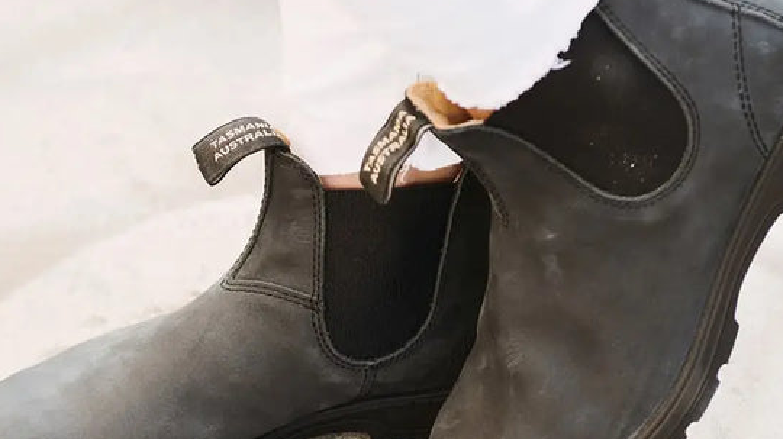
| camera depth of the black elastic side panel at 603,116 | 39 inches |
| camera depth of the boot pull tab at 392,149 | 38 inches |
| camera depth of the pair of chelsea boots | 44 inches |
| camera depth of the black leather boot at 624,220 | 40 inches |
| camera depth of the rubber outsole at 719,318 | 41 inches |
